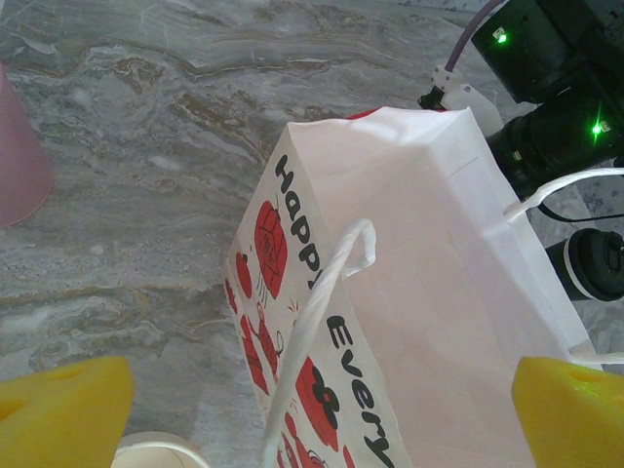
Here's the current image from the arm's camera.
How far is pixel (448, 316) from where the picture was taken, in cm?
About 26.6 cm

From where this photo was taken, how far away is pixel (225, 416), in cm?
About 35.3 cm

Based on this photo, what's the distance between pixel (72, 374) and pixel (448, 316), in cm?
About 23.8 cm

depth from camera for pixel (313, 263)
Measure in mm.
About 170 mm

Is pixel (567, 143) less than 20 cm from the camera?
No

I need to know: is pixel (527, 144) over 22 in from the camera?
No

